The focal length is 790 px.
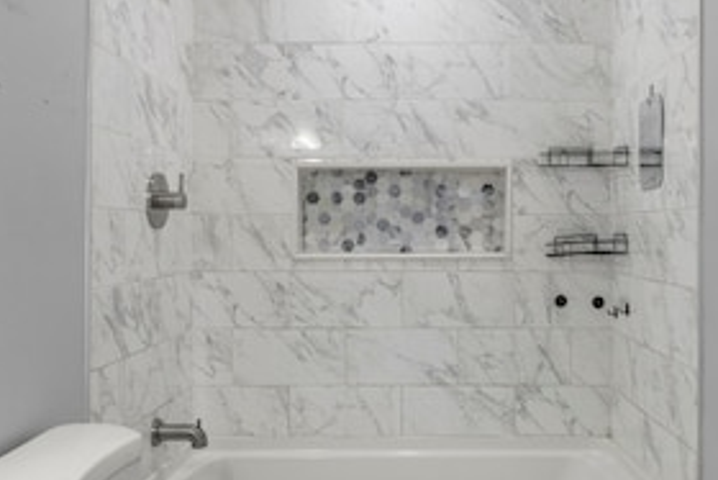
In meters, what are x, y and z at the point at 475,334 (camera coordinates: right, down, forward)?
(0.45, 0.36, 3.00)

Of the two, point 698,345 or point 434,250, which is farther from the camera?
point 434,250

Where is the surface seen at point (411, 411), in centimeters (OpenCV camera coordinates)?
(21, 66, 302)

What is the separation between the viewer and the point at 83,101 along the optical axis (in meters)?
2.06

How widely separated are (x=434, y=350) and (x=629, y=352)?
726mm

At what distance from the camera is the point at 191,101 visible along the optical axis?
3.06 m

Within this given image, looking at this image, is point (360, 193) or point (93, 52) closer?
point (93, 52)

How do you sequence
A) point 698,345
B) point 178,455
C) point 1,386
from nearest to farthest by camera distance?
point 1,386 < point 698,345 < point 178,455

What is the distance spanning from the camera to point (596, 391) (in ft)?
9.65

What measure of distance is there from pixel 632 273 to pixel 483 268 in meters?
0.57

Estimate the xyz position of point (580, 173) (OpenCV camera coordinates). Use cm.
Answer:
(86, -26, 297)

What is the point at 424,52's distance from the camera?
3010 mm

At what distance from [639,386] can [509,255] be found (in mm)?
694

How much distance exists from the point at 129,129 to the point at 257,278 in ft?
2.88

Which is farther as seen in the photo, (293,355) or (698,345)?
(293,355)

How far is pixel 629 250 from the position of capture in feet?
8.83

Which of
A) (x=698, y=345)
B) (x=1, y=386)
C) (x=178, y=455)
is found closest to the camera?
(x=1, y=386)

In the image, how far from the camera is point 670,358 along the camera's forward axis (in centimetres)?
225

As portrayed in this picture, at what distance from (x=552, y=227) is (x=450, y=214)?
40 cm

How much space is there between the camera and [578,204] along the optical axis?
2.96 m

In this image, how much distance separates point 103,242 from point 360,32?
1.35m

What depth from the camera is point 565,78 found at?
117 inches

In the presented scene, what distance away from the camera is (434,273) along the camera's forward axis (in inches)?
119
